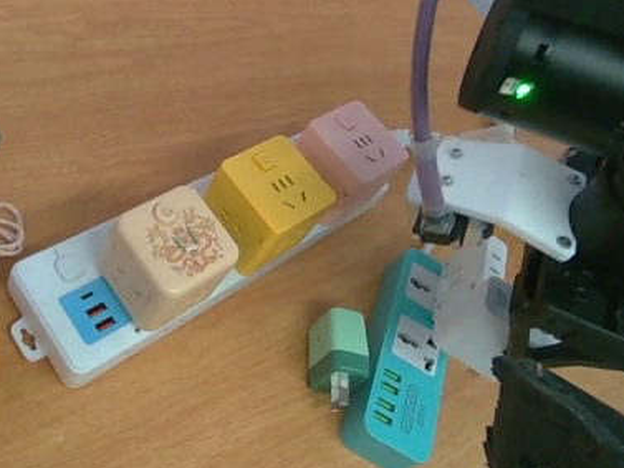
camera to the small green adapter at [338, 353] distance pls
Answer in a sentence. It's roughly 42.4 cm from the lens.
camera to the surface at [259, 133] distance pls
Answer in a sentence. It's roughly 54.9 cm from the lens.
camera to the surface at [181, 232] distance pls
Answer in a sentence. It's roughly 35.6 cm from the lens.
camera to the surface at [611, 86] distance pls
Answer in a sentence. It's roughly 22.5 cm from the lens.
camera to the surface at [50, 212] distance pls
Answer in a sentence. It's roughly 42.2 cm from the lens.
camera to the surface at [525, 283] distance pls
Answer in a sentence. It's roughly 31.6 cm from the lens.
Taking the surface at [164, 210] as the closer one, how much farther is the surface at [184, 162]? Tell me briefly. Roughly 14.0 cm.
